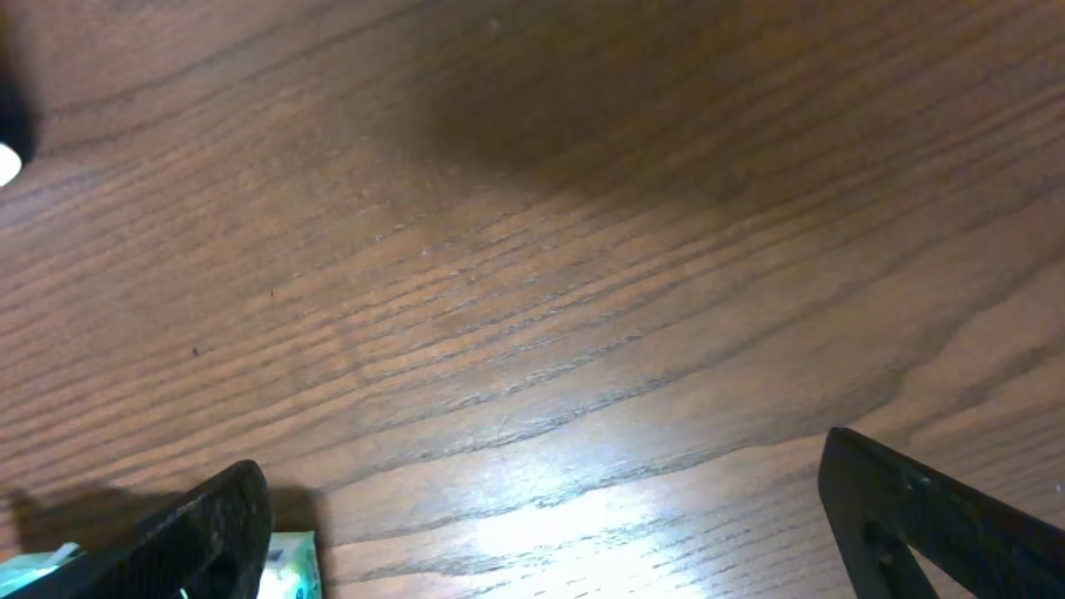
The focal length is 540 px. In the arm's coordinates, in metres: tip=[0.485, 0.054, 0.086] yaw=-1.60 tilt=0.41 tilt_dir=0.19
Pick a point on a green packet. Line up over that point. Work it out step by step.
Green packet: pixel (287, 564)
Going straight down, the gripper lands at: (554, 389)
Gap right in the picture ≈ -0.088 m
Gap up in the picture ≈ -0.059 m
Picture right, in the arm's axes = (cos(yaw), sin(yaw)) = (cos(-1.60), sin(-1.60)) = (-0.029, -1.000)
Picture up, in the arm's axes = (-sin(yaw), cos(yaw)) = (1.000, -0.029)
Move = gap right * picture right + gap up * picture up = -0.088 * (-0.029, -1.000) + (-0.059) * (1.000, -0.029) = (-0.056, 0.090) m
Goal = tip + move = (0.485, 0.054) + (-0.056, 0.090) = (0.429, 0.144) m
Length of the move = sqrt((-0.056)^2 + 0.090^2) = 0.106 m
Lined up to begin with (within 0.02 m)? 0.106 >= 0.02, so no
